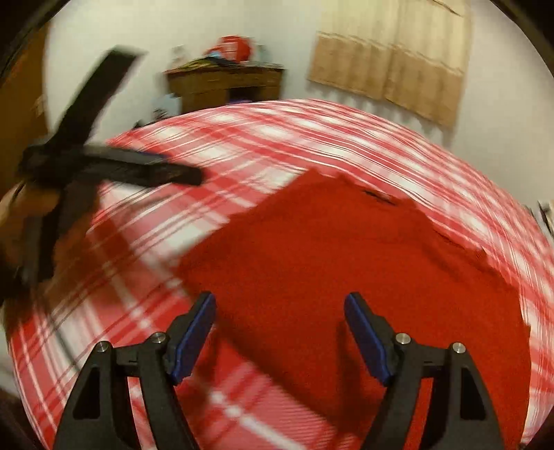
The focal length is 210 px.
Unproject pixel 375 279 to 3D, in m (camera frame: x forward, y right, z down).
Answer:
(0.149, 0.073, 0.032)

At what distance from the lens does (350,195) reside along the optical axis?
8.88 inches

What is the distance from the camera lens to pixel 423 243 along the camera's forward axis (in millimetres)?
185

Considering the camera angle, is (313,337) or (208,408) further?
(313,337)

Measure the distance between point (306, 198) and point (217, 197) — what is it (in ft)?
0.312

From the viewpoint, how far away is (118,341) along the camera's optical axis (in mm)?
97

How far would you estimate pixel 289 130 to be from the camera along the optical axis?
439 mm

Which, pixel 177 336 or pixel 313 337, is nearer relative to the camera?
pixel 177 336

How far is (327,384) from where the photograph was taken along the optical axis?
97 millimetres

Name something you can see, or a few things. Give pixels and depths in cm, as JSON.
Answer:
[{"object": "garment", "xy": [346, 263], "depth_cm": 15.7}]

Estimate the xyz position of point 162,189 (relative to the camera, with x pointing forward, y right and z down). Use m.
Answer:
(0.226, -0.143, -0.058)

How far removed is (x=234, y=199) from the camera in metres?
0.222

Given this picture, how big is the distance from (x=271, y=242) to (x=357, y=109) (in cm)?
115.8

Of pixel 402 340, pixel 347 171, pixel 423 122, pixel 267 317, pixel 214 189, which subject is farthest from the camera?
pixel 423 122

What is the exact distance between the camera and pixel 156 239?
0.170 m

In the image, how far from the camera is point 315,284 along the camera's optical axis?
14.0cm

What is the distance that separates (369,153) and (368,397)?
0.437m

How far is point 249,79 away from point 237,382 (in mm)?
2114
